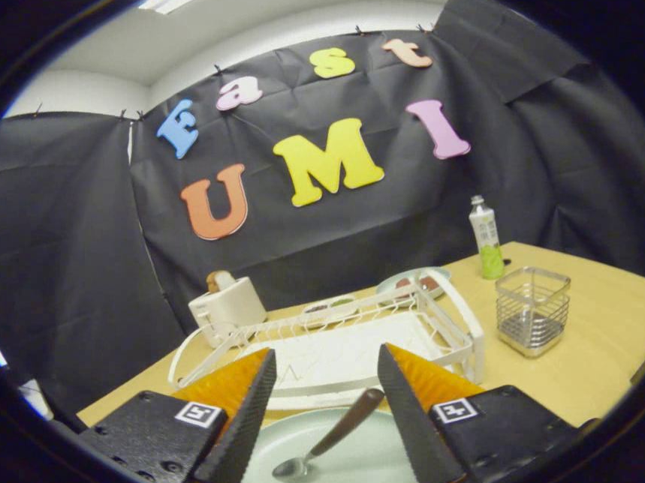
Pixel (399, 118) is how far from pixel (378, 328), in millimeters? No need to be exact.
859 millimetres.
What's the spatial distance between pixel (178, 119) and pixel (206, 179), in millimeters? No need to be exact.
479 millimetres.
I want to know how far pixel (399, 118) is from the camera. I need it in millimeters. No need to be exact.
801 millimetres.
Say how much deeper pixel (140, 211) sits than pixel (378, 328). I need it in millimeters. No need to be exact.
518 millimetres.
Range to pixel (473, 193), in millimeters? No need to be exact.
769 millimetres.
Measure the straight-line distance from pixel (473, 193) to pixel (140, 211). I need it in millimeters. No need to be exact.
1485 millimetres.
